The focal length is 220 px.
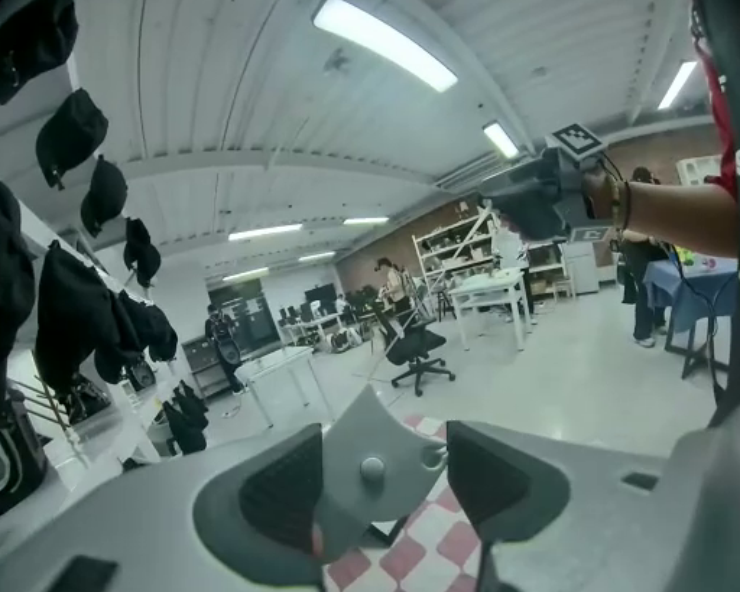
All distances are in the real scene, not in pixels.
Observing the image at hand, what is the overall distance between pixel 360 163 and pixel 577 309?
3715 mm

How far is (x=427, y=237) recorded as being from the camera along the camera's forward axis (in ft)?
15.908

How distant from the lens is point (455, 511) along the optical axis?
0.302m

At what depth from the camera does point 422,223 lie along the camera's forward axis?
493.7 cm

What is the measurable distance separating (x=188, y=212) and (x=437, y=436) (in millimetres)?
3641

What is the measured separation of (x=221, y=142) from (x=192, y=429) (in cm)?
235.1

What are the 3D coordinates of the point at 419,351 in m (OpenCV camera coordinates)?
(0.470, 0.522, 1.968)

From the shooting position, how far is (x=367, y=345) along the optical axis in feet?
13.650

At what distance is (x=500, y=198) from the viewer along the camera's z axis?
0.269 metres

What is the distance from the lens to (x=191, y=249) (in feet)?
10.072

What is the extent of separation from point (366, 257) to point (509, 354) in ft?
13.472

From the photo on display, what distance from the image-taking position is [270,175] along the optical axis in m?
2.532

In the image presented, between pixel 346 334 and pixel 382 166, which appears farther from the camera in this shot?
pixel 346 334

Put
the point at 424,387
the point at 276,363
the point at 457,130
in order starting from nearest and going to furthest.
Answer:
the point at 276,363 → the point at 424,387 → the point at 457,130

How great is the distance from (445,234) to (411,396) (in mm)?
3786

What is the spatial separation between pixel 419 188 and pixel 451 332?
3112mm

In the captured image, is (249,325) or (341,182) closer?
(341,182)

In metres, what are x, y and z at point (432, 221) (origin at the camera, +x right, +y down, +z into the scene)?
(1.422, -1.728, 4.800)

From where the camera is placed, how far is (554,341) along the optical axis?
75.70 inches

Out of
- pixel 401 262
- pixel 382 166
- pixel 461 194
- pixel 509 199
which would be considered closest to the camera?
pixel 509 199

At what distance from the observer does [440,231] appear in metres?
4.614

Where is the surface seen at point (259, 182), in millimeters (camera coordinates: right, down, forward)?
(-1450, -1513, 2583)

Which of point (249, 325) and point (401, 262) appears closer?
point (249, 325)
